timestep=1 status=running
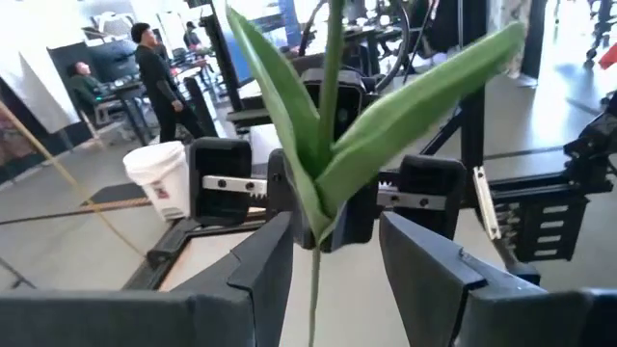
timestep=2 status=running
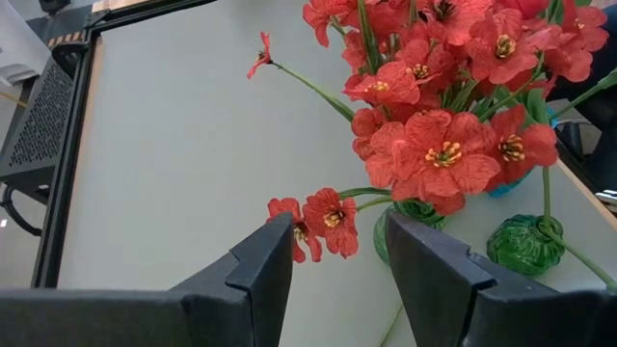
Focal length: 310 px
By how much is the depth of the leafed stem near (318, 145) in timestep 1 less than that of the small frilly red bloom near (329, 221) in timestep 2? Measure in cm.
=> 3.9 cm
